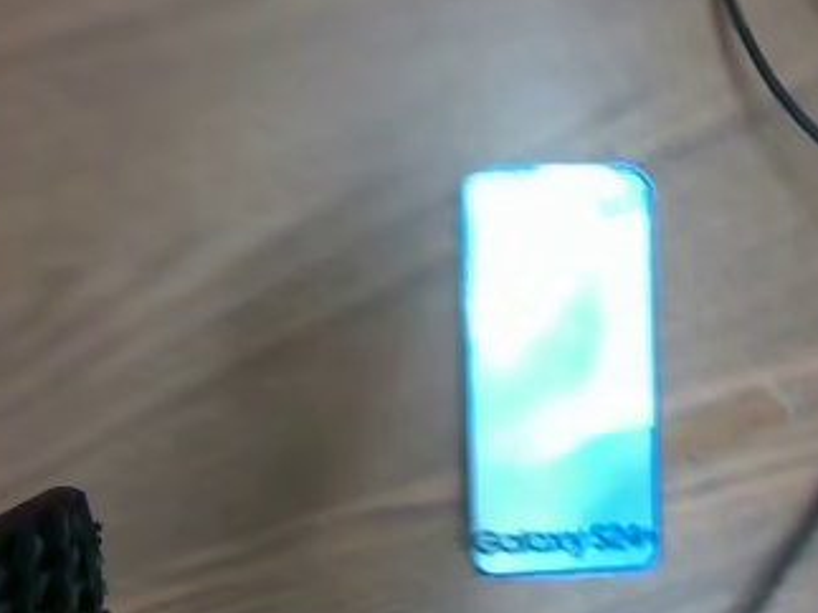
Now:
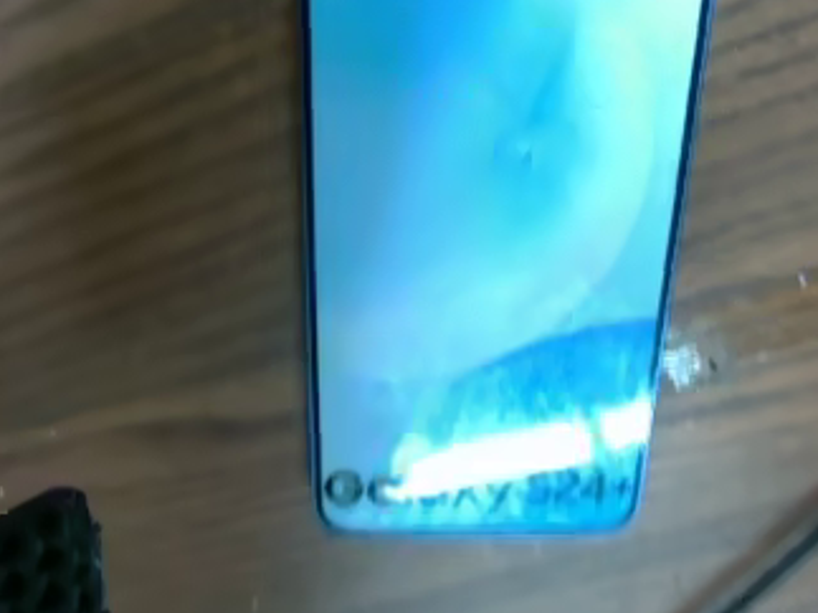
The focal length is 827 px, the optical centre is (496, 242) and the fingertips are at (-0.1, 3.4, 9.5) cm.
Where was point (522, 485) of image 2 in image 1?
[591, 536]
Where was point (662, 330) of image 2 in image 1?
[658, 438]
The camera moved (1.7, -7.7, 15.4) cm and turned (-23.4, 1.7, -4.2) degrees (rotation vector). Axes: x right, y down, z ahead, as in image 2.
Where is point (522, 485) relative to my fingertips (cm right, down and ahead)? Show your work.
Match in image 1: (591, 536)
Lens distortion: small
With the camera's turn undone = (591, 536) rotated by (23.4, -1.7, 4.2) degrees = (553, 191)
Parallax in y = 191 - 485 = -294 px
Pixels from centre = 191 - 242 = -51 px
Depth = (focal length * move down - pixels from centre * move ahead) / parallax = (827 * (-7.7) - (-51) * 15.4) / (-294) = (-6367.9 - (-785.4)) / (-294) = -5582.5 / (-294) = 19.0 cm
Right of the camera = (x - centre x) * depth / focal length = (522 - 496) * 19.0 / 827 = 0.6 cm
Down from the camera = (y - centre y) * depth / focal length = (485 - 242) * 19.0 / 827 = 5.6 cm
Offset = (right, down, depth) - fingertips = (0.6, 5.6, 19.0) - (-0.1, 3.4, 9.5) = (0.7, 2.2, 9.5) cm
Would closing now pinch that exact spot? no
